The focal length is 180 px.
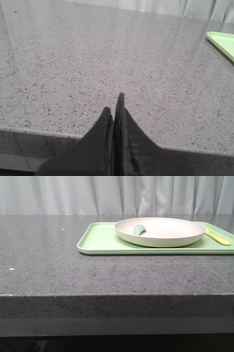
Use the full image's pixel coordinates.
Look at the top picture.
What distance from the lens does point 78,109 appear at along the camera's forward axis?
0.20 metres

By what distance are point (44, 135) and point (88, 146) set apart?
115 millimetres

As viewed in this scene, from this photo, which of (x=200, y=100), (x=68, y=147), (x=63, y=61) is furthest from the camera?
(x=63, y=61)

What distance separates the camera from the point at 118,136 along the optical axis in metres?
0.10

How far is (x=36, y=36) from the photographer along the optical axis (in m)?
0.37

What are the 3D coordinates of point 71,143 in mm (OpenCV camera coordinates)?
(-44, 60, 171)

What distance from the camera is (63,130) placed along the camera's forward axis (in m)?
0.17

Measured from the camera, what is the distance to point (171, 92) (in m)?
0.25

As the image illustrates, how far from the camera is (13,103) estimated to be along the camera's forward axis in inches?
7.76

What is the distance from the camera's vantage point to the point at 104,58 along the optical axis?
0.32 metres

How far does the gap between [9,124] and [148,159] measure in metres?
0.16

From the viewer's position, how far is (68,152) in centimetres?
6.6

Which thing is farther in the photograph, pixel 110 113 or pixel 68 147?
pixel 68 147

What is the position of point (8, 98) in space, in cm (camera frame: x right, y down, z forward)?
(-12.3, 2.0, 20.4)

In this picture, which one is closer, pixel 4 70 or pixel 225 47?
pixel 4 70

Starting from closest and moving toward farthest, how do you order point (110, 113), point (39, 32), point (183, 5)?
1. point (110, 113)
2. point (39, 32)
3. point (183, 5)

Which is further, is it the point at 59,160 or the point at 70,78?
the point at 70,78

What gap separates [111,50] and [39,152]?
22.5cm

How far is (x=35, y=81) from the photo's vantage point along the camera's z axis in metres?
0.24

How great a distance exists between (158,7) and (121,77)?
54.5 cm

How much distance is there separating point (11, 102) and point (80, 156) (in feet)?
0.56

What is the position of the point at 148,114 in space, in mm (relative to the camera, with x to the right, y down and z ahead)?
(36, 40, 207)

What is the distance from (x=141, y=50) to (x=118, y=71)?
0.11 metres
